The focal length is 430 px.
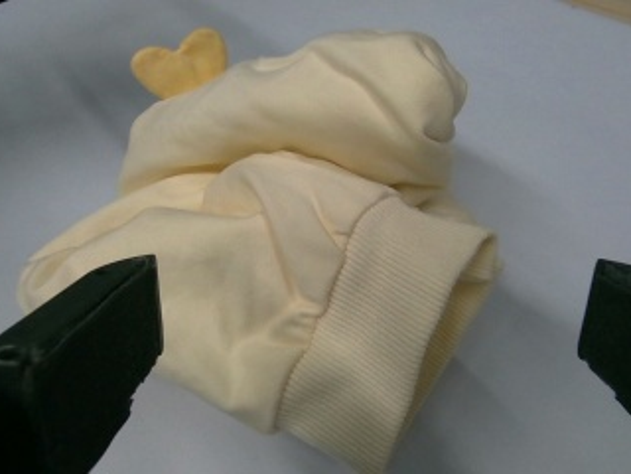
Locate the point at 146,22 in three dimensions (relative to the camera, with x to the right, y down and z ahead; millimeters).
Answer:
(-139, -176, 355)

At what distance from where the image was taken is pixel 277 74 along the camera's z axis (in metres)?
0.16

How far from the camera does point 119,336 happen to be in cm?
6.7

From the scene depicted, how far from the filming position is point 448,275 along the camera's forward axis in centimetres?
11.9

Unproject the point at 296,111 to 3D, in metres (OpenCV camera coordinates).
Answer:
(-0.006, -0.044, 0.150)

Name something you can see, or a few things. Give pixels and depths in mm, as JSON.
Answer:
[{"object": "ribbed cuff", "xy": [383, 336], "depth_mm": 123}]

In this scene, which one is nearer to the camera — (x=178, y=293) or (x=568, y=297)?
(x=178, y=293)

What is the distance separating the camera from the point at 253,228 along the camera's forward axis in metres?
0.14

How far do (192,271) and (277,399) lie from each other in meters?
0.05

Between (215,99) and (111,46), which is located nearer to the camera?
(215,99)

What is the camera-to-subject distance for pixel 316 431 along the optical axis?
12.7cm

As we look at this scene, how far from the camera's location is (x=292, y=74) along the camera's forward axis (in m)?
0.15

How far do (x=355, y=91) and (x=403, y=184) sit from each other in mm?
37

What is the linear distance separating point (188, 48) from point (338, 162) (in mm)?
110

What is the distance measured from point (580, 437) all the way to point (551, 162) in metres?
0.13

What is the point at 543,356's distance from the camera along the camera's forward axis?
0.16 metres

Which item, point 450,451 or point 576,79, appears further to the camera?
point 576,79

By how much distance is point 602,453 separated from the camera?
0.14 metres
